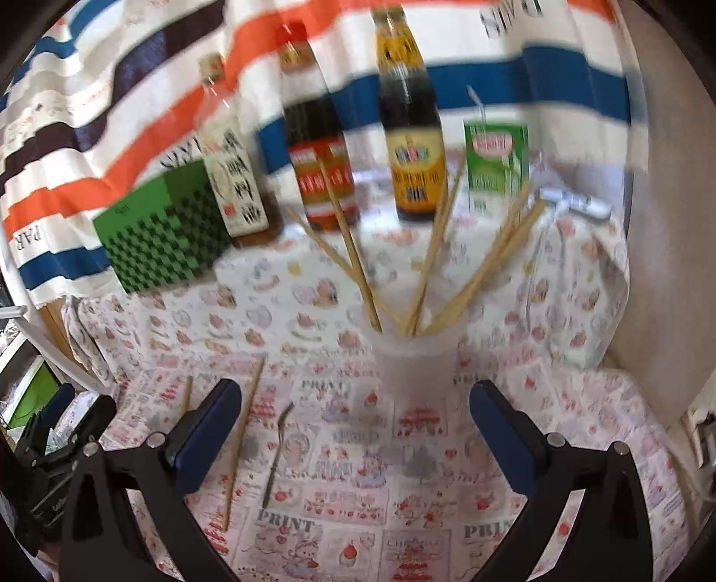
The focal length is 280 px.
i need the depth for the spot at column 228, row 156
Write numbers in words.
Twenty-four centimetres.
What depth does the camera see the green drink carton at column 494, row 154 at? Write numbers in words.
Twenty-two centimetres.
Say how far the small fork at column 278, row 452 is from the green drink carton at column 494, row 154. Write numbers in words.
Thirty-seven centimetres.
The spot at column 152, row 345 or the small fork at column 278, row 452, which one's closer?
The small fork at column 278, row 452.
